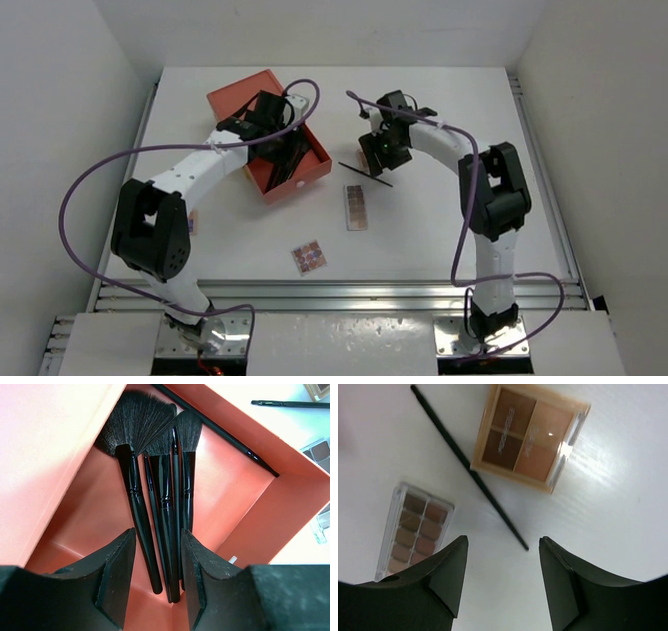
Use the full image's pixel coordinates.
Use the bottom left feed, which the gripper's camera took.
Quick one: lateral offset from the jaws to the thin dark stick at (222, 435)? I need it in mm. Close to 53 millimetres right.
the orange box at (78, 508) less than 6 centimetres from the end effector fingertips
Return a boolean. false
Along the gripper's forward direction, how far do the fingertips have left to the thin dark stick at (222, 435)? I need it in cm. 7.1 centimetres along the approach axis.
